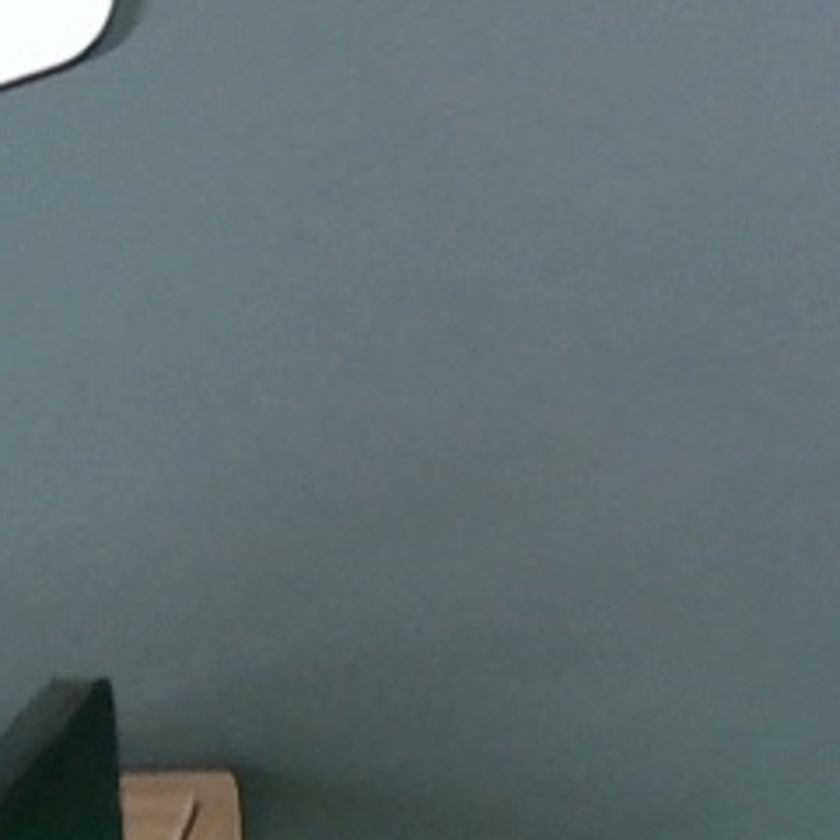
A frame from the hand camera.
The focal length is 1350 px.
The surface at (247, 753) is 0 millimetres above the work surface.
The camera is 583 millimetres above the work surface.
